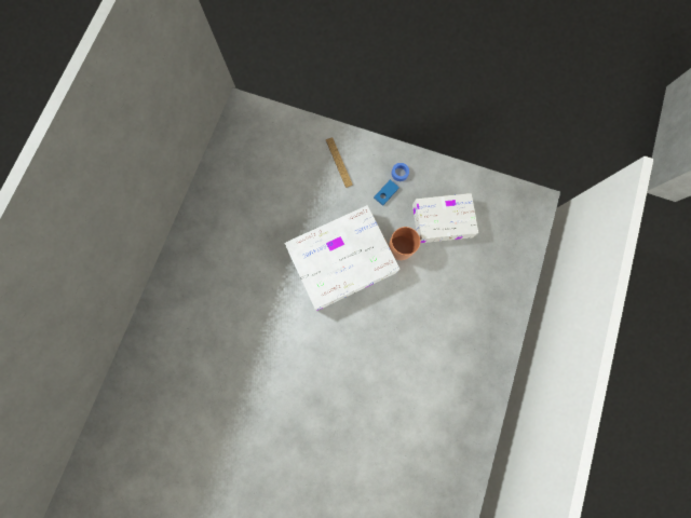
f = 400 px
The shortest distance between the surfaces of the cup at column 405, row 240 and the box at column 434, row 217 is 0.5 inches.
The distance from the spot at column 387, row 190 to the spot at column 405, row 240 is 5.7 inches.
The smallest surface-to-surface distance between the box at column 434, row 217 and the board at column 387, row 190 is 2.3 inches.
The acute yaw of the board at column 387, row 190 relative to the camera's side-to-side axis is 48°.
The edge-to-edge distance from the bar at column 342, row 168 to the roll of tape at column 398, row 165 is 4.4 inches.
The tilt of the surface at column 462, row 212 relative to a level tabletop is 0°.
